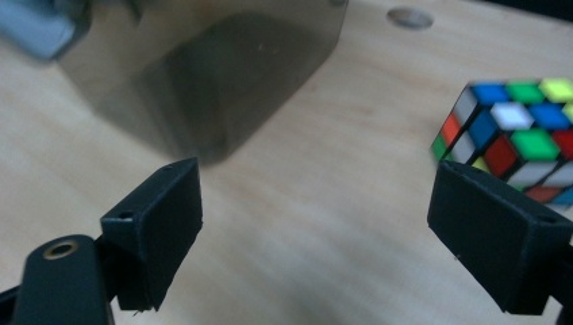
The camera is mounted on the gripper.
range offset the spot at pixel (16,165) behind the spot at pixel (315,243) = 28 millimeters.
distant one of the spot at pixel (184,275), the spot at pixel (60,153) = The spot at pixel (60,153).
the cube near (512,137) or the spot at pixel (475,29) in front = The cube near (512,137).
distance from the spot at pixel (315,243) to the cube near (512,137) = 107 millimeters.
the spot at pixel (495,249) range from camera = 69 millimeters.
depth to the spot at pixel (239,278) = 148 millimeters.
